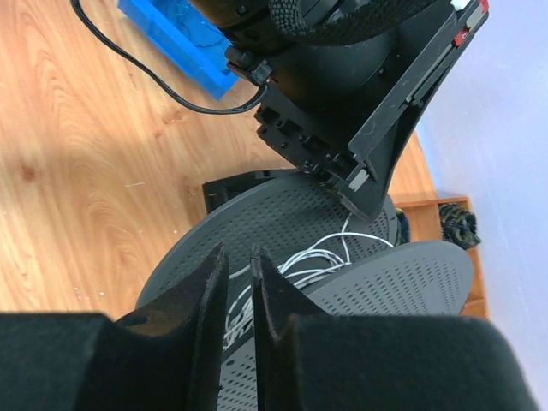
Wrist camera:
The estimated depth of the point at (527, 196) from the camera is 56.5 centimeters.
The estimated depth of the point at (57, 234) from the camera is 36.6 centimeters.
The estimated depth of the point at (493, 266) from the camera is 64.3 centimeters.
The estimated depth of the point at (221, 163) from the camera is 46.8 centimeters.
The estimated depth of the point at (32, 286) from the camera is 35.0 centimeters.
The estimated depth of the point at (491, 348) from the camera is 3.3 centimeters.
